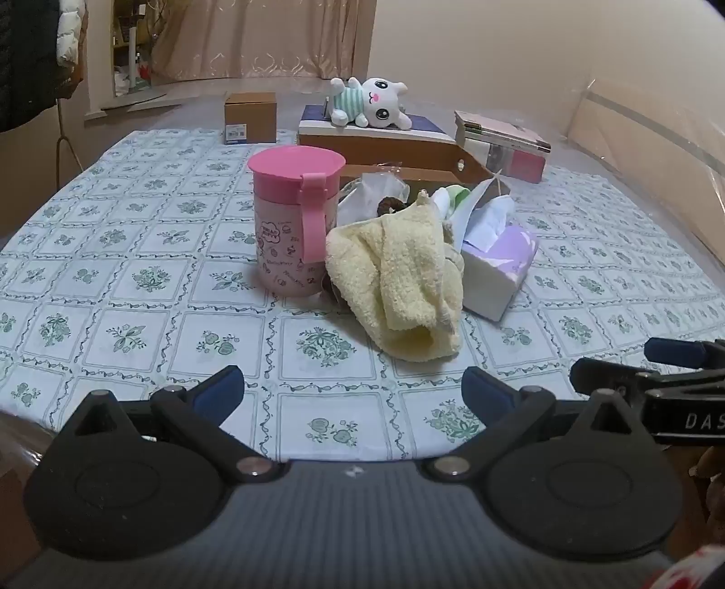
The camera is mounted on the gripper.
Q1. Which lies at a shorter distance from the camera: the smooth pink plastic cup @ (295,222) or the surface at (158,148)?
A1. The smooth pink plastic cup @ (295,222)

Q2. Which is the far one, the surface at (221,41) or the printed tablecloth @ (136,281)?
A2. The surface at (221,41)

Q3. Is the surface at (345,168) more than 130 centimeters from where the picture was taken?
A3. Nope

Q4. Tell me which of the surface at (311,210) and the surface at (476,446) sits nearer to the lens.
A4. The surface at (476,446)

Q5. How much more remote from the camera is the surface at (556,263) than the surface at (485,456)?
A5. ~39.6 centimeters

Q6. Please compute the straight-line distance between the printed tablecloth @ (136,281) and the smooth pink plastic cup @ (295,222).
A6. ~20.4 centimeters

